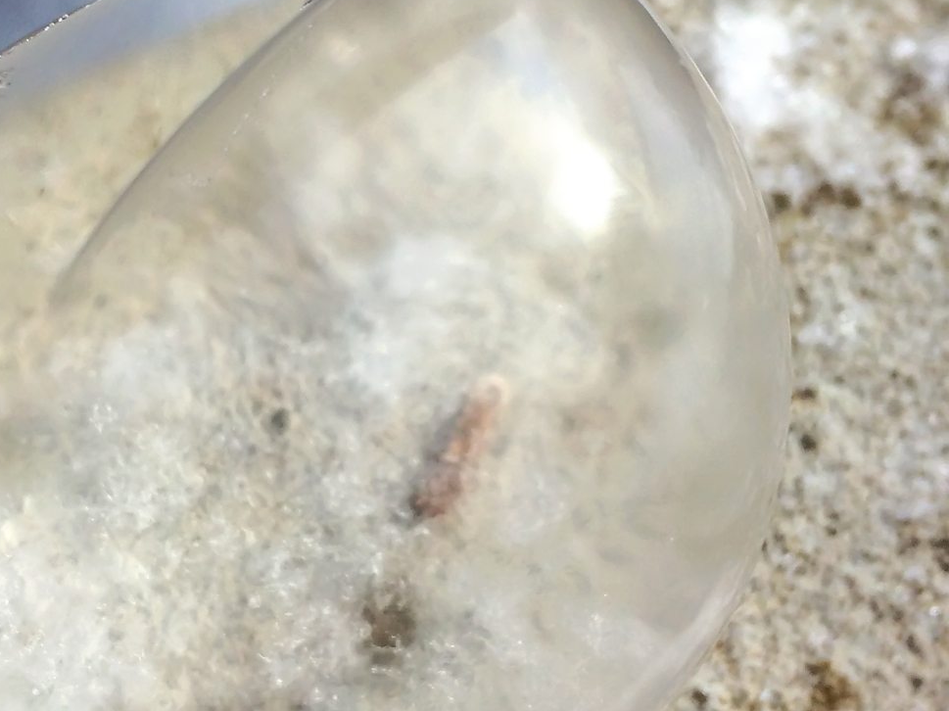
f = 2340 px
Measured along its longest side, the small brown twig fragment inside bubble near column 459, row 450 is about 1.0 cm.
